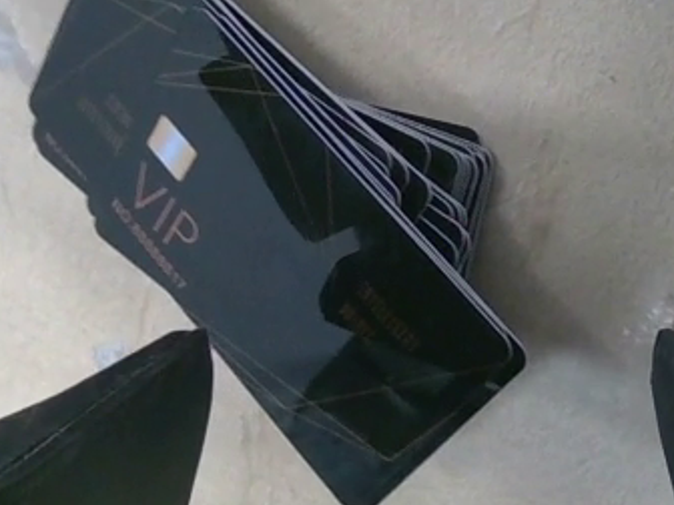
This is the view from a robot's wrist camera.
Prompt: Nearer to camera: pixel (670, 245), or pixel (400, 503)? Reply in plain English.
Response: Pixel (670, 245) is closest.

Prompt: Nearer to camera: pixel (119, 231), or pixel (47, 473)? Reply in plain English.
Response: Pixel (47, 473) is closest.

Prompt: Nearer to camera: pixel (352, 153), or pixel (113, 191)? Reply in plain English.
Response: Pixel (352, 153) is closest.

Prompt: Could you estimate how far pixel (548, 497) is from the camera? Use centimeters. Reply in plain English.
Response: About 17.2 cm from the camera.

Prompt: How distant is pixel (670, 245) from pixel (400, 503)? Use centimeters. Reply in plain English.
Response: About 8.8 cm.

